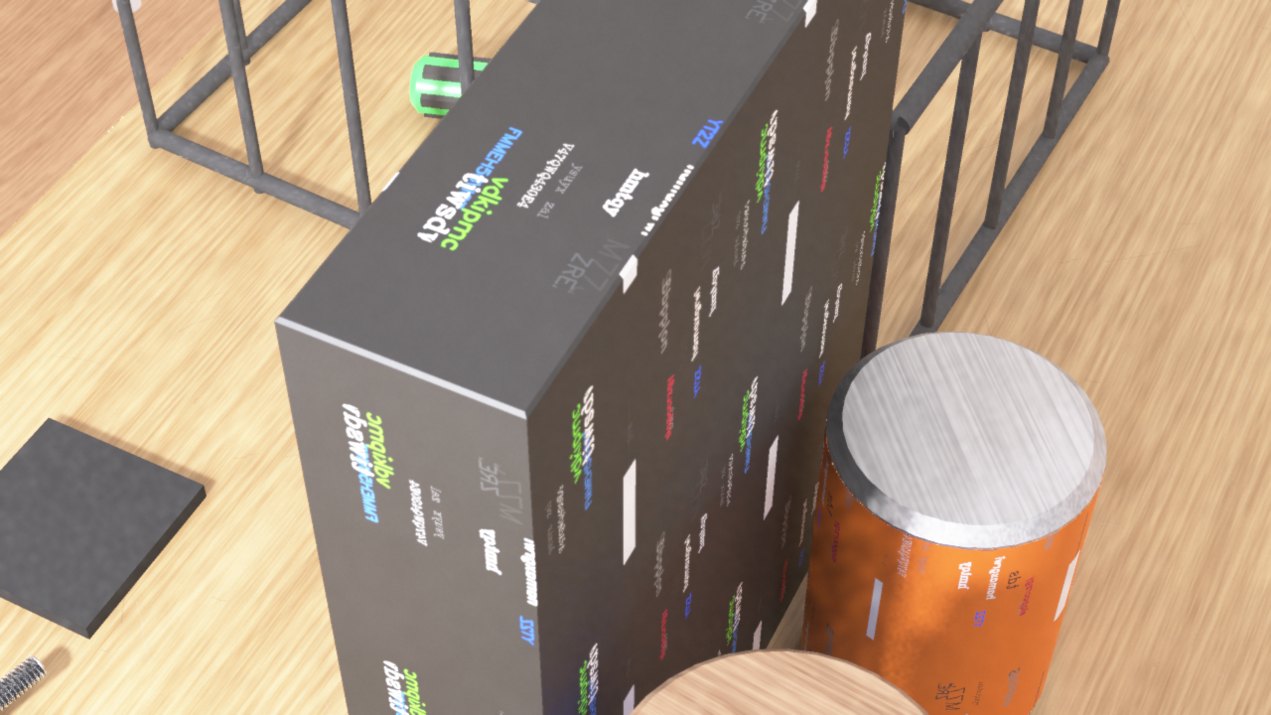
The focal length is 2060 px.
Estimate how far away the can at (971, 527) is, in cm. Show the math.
Actual span ≈ 7.2 cm
Edge pixels: (819, 485), (1079, 558)
Span in pixels = √((1079 - 819)² + (558 - 485)²) = 270 px
Depth = focal length × actual span / span in pixels = 2060 × 7.2 / 270 = 54.9 cm
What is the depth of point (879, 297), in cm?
62.2
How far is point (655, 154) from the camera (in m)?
0.398
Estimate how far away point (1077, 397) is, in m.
0.548
